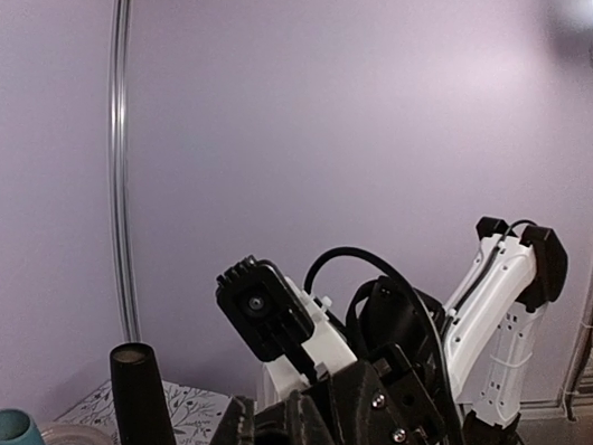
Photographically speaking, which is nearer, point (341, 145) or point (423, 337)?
point (423, 337)

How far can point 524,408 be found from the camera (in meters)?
0.659

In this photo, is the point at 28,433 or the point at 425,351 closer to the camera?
the point at 425,351

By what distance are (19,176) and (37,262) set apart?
0.162 metres

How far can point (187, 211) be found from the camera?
0.787m

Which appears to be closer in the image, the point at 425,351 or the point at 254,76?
the point at 425,351

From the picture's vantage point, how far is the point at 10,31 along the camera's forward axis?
46.7 centimetres

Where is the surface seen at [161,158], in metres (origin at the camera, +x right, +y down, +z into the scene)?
(-0.291, -0.139, 0.782)

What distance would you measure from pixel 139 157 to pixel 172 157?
90 millimetres

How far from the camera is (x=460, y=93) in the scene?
626 millimetres

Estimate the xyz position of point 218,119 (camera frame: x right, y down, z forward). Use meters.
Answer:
(-0.155, -0.209, 0.738)

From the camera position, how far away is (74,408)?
0.643m

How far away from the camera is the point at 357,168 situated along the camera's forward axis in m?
0.692

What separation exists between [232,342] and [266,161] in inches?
15.84

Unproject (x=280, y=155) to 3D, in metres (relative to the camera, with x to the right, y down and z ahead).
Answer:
(-0.031, -0.127, 0.722)

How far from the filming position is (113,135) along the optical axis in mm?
779

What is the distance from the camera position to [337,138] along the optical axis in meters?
0.692

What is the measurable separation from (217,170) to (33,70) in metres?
0.418

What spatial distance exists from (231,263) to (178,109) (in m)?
0.345

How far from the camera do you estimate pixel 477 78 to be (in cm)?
61.4

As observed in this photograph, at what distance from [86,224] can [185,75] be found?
379 millimetres

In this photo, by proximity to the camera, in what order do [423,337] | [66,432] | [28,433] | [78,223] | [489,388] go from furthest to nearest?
[78,223] > [66,432] > [489,388] > [28,433] > [423,337]

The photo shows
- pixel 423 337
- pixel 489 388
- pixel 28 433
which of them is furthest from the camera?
pixel 489 388
